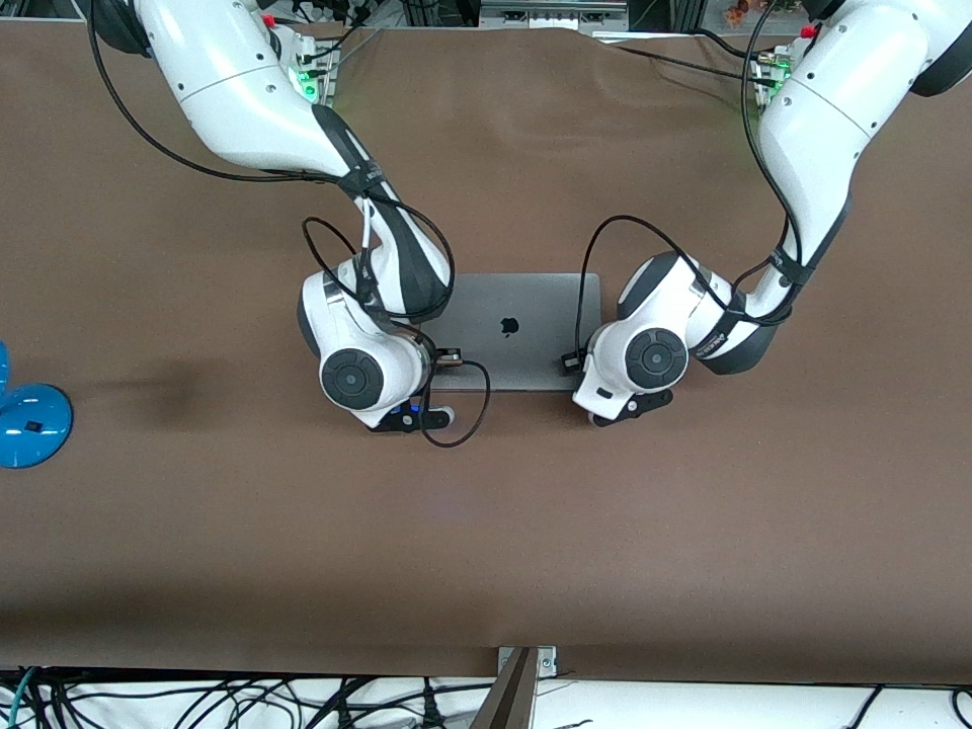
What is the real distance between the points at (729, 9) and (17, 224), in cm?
205.0
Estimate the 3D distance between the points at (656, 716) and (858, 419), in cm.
55.9
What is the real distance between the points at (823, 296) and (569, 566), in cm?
63.4
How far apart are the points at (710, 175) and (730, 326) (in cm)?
55.6
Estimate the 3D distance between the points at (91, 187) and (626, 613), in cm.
120.2
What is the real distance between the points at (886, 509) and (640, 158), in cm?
73.8
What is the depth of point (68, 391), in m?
1.09
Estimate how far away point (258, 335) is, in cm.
112.1
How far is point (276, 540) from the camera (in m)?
1.01
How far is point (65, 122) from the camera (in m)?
1.26
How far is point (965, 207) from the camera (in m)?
1.20
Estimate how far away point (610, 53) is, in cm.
127.0
